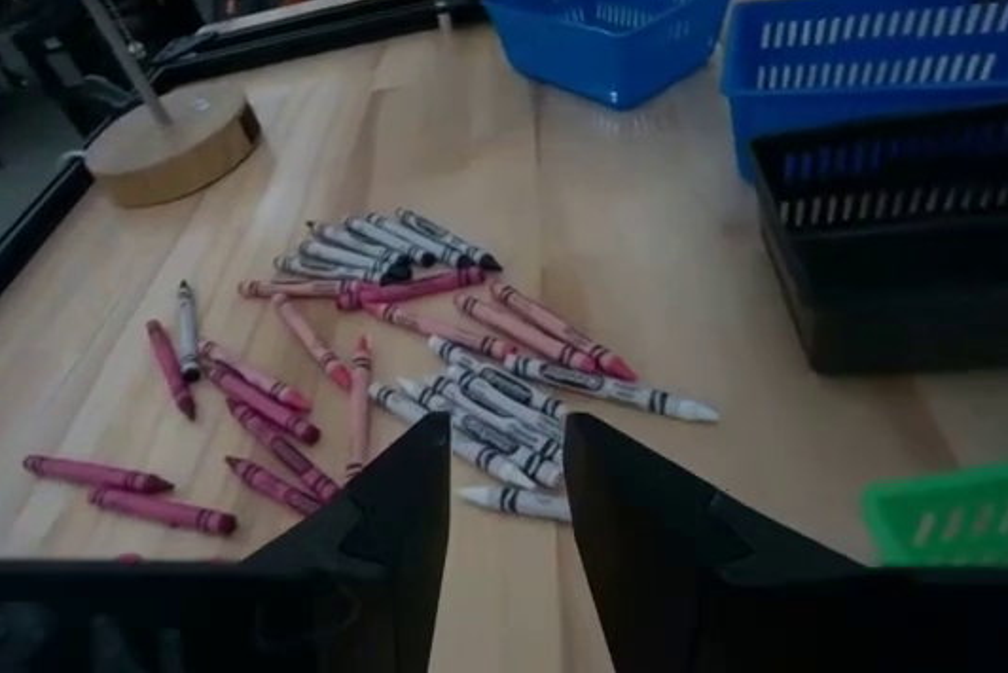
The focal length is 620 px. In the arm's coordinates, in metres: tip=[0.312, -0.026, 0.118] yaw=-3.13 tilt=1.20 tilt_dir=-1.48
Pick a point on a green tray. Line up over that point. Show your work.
Green tray: at (972, 518)
Where the gripper would land: below the image
Error right in the image ≈ 0.110 m
Error up in the image ≈ 0.018 m
Image right, in the arm's axes = (cos(yaw), sin(yaw)) = (cos(-3.13), sin(-3.13)) = (-1.000, -0.012)
Image up, in the arm's axes = (-sin(yaw), cos(yaw)) = (0.012, -1.000)
Move = error right × image right + error up × image up = 0.110 × (-1.000, -0.012) + 0.018 × (0.012, -1.000) = (-0.110, -0.019) m
Target = tip + move = (0.312, -0.026) + (-0.110, -0.019) = (0.202, -0.045) m
Length of the move = √((-0.110)² + (-0.019)²) = 0.112 m
Lined up before the move (within 0.02 m)? 0.112 ≥ 0.02, so no
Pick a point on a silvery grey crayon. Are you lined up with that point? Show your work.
Silvery grey crayon: at (656, 400)
Where the gripper would land: below the image
Error right in the image ≈ 0.049 m
Error up in the image ≈ 0.099 m
Image right, in the arm's axes = (cos(yaw), sin(yaw)) = (cos(-3.13), sin(-3.13)) = (-1.000, -0.012)
Image up, in the arm's axes = (-sin(yaw), cos(yaw)) = (0.012, -1.000)
Move = error right × image right + error up × image up = 0.049 × (-1.000, -0.012) + 0.099 × (0.012, -1.000) = (-0.048, -0.100) m
Target = tip + move = (0.312, -0.026) + (-0.048, -0.100) = (0.264, -0.126) m
Length of the move = √((-0.048)² + (-0.100)²) = 0.111 m
Lined up (within 0.02 m)? 0.111 ≥ 0.02, so no
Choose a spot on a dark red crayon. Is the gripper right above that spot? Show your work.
Dark red crayon: at (180, 514)
Where the gripper would land: below the image
Error right in the image ≈ -0.154 m
Error up in the image ≈ 0.075 m
Image right, in the arm's axes = (cos(yaw), sin(yaw)) = (cos(-3.13), sin(-3.13)) = (-1.000, -0.012)
Image up, in the arm's axes = (-sin(yaw), cos(yaw)) = (0.012, -1.000)
Move = error right × image right + error up × image up = -0.154 × (-1.000, -0.012) + 0.075 × (0.012, -1.000) = (0.155, -0.073) m
Target = tip + move = (0.312, -0.026) + (0.155, -0.073) = (0.467, -0.099) m
Length of the move = √(0.155² + (-0.073)²) = 0.171 m
Lined up (within 0.02 m)? 0.171 ≥ 0.02, so no
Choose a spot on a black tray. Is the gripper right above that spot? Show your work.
Black tray: at (910, 200)
Where the gripper would land: below the image
Error right in the image ≈ 0.175 m
Error up in the image ≈ 0.169 m
Image right, in the arm's axes = (cos(yaw), sin(yaw)) = (cos(-3.13), sin(-3.13)) = (-1.000, -0.012)
Image up, in the arm's axes = (-sin(yaw), cos(yaw)) = (0.012, -1.000)
Move = error right × image right + error up × image up = 0.175 × (-1.000, -0.012) + 0.169 × (0.012, -1.000) = (-0.173, -0.171) m
Target = tip + move = (0.312, -0.026) + (-0.173, -0.171) = (0.139, -0.197) m
Length of the move = √((-0.173)² + (-0.171)²) = 0.243 m
Lined up (within 0.02 m)? 0.243 ≥ 0.02, so no
